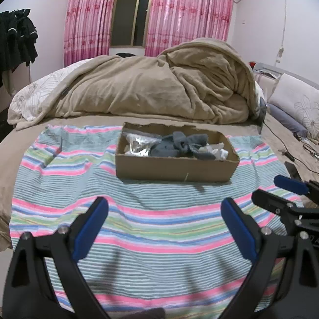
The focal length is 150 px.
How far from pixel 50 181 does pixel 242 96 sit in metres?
0.86

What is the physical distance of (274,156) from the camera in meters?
0.41

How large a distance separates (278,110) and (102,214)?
5.094 feet

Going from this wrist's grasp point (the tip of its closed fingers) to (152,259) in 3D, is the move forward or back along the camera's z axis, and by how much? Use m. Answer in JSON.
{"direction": "forward", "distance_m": 0.063}

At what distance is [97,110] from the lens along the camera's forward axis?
0.56m

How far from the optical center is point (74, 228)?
7.6cm

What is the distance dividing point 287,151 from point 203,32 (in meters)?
2.79

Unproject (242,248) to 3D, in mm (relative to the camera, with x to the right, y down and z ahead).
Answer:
(51, 56, 72)

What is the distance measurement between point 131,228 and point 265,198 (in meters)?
0.20

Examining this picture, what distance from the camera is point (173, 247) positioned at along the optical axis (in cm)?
22.2

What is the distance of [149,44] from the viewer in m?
2.14

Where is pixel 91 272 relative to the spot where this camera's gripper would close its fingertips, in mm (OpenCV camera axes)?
(-89, 108, 4)

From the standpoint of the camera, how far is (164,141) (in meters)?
0.34

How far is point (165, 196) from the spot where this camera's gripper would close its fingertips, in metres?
0.16

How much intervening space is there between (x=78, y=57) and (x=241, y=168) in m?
3.07

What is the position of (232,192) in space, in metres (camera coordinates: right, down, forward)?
(0.165, 0.075, 0.306)

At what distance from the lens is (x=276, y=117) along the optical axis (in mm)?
998

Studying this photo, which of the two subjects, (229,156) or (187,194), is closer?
(187,194)

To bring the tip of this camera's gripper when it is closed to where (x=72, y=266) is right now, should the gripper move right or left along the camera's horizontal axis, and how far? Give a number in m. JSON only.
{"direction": "left", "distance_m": 0.044}

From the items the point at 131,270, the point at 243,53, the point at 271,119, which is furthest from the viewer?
the point at 243,53

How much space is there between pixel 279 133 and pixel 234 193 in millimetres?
797

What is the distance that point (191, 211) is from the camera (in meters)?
0.28

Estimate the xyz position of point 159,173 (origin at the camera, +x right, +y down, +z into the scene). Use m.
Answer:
(0.001, 0.027, 0.293)

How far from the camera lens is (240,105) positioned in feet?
2.13

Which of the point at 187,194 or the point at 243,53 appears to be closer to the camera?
the point at 187,194

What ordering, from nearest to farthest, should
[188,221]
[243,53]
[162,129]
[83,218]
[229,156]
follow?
[83,218] < [188,221] < [229,156] < [162,129] < [243,53]

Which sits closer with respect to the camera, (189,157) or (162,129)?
(189,157)
